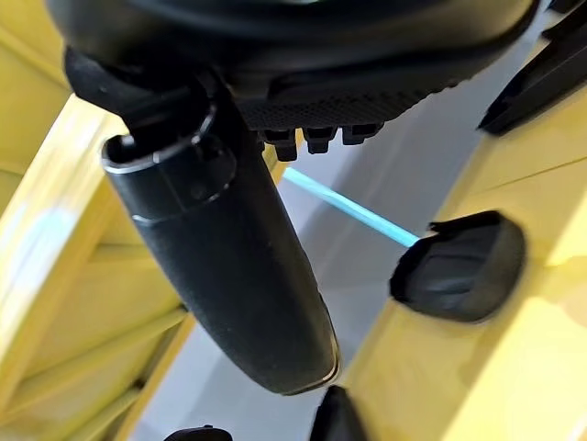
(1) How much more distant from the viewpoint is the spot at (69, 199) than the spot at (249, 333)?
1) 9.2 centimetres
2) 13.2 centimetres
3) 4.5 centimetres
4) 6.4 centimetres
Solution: 2
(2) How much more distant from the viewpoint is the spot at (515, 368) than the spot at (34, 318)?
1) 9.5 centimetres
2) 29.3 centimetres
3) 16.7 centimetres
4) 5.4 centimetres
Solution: 4
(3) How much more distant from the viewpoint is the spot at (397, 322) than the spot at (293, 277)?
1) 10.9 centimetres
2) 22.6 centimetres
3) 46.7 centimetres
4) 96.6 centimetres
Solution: 3
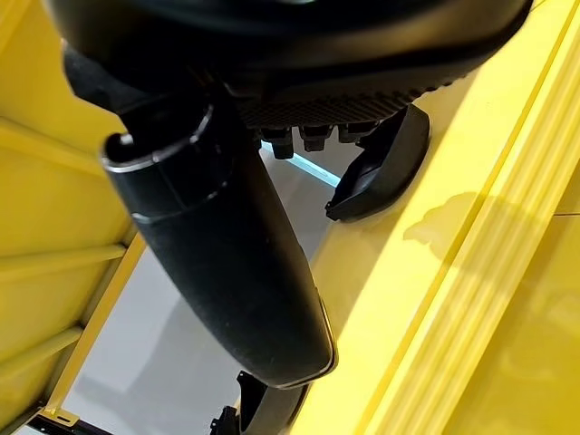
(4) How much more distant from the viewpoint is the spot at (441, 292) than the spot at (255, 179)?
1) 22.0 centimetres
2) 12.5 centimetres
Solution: 2
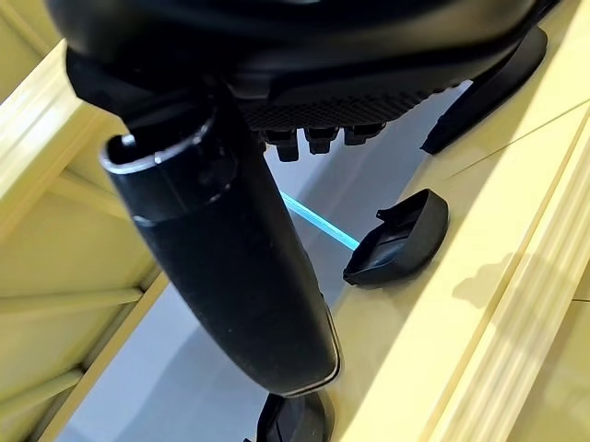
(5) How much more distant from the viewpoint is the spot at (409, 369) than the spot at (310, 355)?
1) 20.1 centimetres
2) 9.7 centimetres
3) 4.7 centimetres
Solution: 1
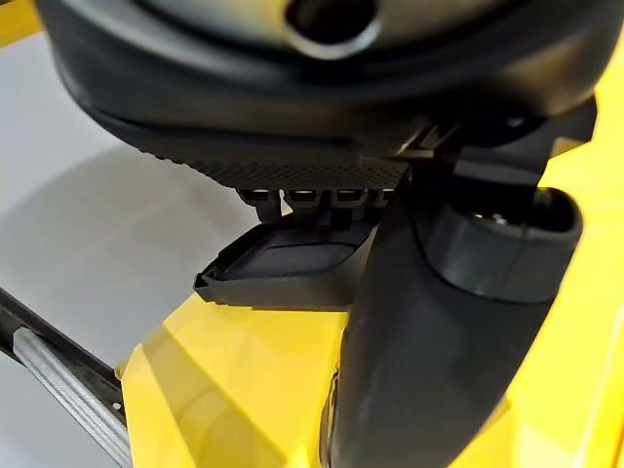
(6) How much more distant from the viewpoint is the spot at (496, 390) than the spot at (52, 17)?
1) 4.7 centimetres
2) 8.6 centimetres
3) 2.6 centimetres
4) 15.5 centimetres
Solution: 3
